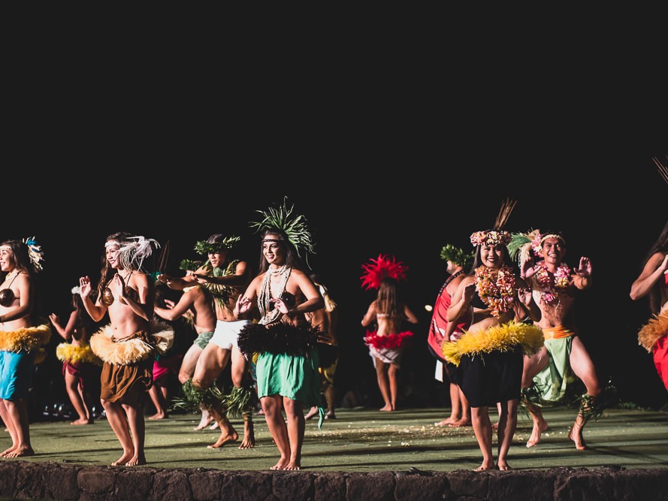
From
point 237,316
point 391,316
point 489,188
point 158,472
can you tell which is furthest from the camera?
point 489,188

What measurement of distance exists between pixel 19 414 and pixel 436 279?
7118 millimetres

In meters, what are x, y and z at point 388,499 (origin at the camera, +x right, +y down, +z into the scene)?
(0.25, 1.15, 4.44)

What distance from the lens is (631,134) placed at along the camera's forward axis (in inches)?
431

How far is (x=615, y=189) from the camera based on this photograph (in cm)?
1108

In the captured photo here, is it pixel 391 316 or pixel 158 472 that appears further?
pixel 391 316

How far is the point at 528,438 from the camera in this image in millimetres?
6892

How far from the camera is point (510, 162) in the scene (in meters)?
11.6

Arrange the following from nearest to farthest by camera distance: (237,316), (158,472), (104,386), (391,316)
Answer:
1. (158,472)
2. (104,386)
3. (237,316)
4. (391,316)

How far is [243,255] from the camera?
11296mm

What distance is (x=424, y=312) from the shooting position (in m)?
12.6

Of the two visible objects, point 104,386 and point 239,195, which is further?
point 239,195

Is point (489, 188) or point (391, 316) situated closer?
point (391, 316)

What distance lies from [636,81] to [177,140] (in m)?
5.26

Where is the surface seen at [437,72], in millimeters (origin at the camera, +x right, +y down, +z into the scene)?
(1219, -2093, 11324)

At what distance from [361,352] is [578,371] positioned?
608 cm

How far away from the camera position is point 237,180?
461 inches

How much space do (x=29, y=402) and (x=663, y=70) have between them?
25.0 feet

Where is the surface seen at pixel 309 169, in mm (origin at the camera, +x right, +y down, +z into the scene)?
(-300, -1012, 11998)

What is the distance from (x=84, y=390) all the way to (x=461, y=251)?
3.96 meters

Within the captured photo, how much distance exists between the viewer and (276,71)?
11.3 metres

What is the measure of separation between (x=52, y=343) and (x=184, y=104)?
338cm

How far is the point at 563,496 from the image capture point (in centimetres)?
443
